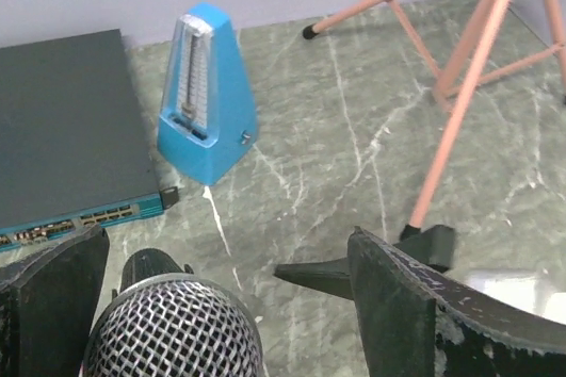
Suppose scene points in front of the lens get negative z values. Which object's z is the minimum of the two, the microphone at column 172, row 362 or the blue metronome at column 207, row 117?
the blue metronome
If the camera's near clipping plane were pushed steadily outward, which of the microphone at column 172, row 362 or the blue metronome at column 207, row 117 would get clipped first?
the microphone
